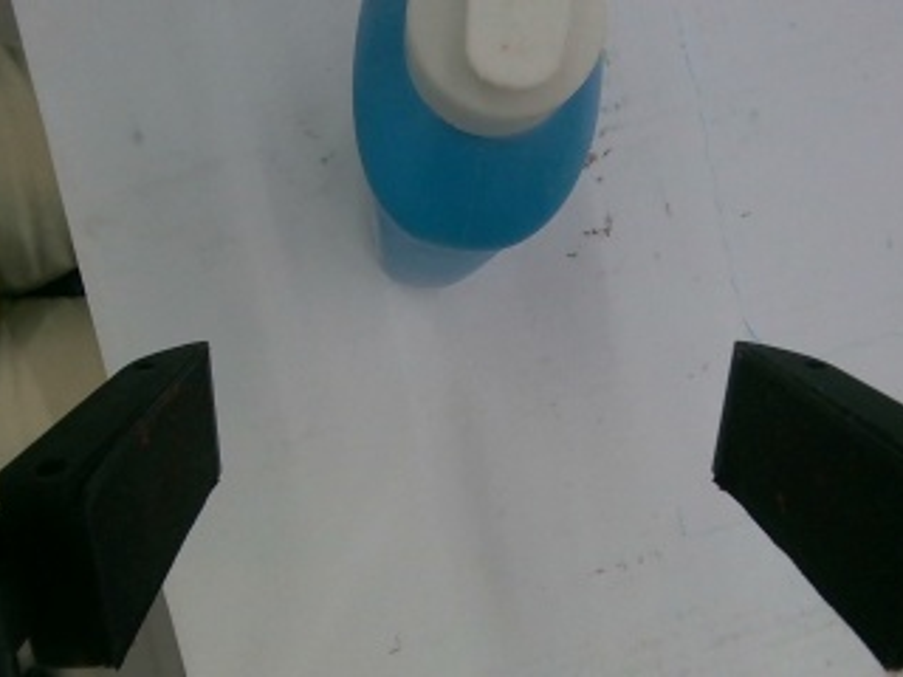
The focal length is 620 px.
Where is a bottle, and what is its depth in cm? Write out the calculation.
Pixel: (435, 167)
Endpoints: (359, 142), (591, 142)
Apparent span = 591 − 359 = 232 px
Real span ≈ 4.9 cm
Depth = focal length × real span / apparent span = 620 × 4.9 / 232 = 13.1 cm
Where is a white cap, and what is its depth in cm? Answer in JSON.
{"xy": [503, 55], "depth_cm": 9.6}
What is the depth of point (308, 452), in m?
0.290
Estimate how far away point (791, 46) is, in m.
0.284
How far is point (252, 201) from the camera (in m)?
0.278
